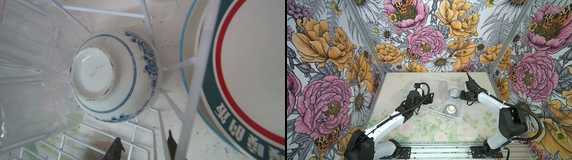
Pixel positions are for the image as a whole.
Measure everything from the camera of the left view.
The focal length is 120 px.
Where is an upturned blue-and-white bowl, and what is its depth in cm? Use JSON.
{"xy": [116, 76], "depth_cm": 10.3}
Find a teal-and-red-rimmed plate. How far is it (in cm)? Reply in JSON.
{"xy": [272, 55], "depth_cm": 11.8}
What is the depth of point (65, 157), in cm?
21.6
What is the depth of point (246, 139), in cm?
10.7
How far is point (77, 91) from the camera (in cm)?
11.0
